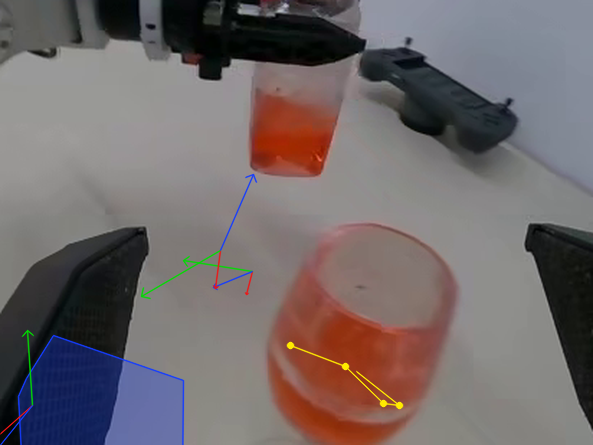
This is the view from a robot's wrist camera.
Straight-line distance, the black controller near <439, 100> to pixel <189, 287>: 38.6 cm.
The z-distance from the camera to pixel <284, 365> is 21.6 cm.
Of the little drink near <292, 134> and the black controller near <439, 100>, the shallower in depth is the little drink.
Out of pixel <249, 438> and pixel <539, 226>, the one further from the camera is pixel <249, 438>.
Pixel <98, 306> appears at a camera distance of 8.0 cm.
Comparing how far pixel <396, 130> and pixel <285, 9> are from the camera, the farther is pixel <396, 130>.
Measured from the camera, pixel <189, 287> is 40.6 cm away.
